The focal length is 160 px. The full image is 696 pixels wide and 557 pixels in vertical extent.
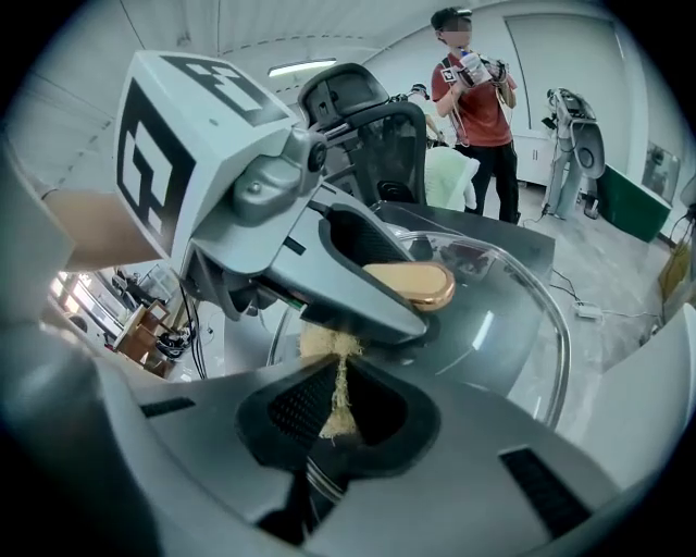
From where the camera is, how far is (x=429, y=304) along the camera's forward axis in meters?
0.108

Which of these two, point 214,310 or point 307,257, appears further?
point 214,310

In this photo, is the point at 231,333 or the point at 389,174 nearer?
the point at 231,333

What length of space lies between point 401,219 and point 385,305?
0.883 feet

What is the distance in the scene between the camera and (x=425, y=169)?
2.066 feet

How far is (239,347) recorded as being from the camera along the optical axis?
8.47 inches

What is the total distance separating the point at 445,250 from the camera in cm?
20.3

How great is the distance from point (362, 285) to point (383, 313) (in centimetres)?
2.3

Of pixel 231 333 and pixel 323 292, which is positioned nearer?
pixel 323 292

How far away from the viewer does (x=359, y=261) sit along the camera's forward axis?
144 millimetres

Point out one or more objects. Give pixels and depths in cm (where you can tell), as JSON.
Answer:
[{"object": "handle", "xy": [413, 285], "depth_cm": 11.4}, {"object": "glass", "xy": [512, 325]}, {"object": "black chair", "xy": [370, 119]}]

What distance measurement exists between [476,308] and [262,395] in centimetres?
18.2

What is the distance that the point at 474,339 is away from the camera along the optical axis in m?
0.119

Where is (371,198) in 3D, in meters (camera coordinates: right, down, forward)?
(0.063, -0.196, 0.397)

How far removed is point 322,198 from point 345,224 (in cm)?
2.8

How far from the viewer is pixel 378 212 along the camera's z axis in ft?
1.237

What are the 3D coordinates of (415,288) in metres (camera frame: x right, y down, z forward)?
(0.050, 0.010, 0.113)

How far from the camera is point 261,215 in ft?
0.283
